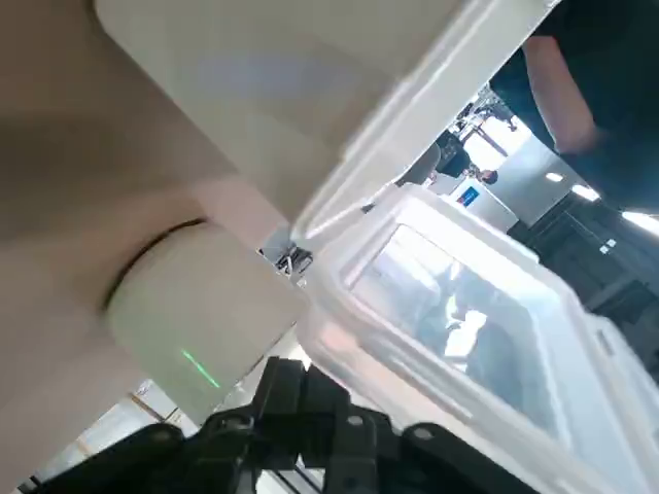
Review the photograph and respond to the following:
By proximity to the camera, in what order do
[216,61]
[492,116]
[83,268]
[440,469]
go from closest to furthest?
[440,469] → [216,61] → [83,268] → [492,116]

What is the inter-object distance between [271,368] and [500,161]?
20.220ft

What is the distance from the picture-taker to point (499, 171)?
581.1 centimetres

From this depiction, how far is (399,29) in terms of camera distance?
0.09 meters

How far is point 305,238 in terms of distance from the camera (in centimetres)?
12.8

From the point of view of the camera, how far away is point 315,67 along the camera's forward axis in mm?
101

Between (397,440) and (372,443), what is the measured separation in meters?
0.01

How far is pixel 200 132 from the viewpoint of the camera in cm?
24.6

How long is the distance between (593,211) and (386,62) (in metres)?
6.19

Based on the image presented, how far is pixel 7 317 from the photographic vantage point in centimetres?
22.7

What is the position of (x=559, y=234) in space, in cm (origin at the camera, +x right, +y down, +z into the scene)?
(324.5, -24.6, 566.0)

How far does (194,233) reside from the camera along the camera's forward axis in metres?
0.33

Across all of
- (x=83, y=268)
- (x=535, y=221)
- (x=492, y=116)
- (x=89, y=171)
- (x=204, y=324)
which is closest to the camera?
(x=89, y=171)

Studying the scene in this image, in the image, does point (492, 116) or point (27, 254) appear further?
point (492, 116)

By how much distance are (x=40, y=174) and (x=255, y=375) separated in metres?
0.18

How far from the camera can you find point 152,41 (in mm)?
121

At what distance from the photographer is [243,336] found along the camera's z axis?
29.0 cm

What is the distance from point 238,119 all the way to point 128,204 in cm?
15.8

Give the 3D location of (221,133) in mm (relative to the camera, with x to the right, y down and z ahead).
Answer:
(-34, -37, 123)

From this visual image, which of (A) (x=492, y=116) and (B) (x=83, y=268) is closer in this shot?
(B) (x=83, y=268)

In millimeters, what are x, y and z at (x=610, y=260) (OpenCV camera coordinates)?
(3316, 115, 4720)

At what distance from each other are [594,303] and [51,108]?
5643 mm

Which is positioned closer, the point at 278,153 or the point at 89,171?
the point at 278,153
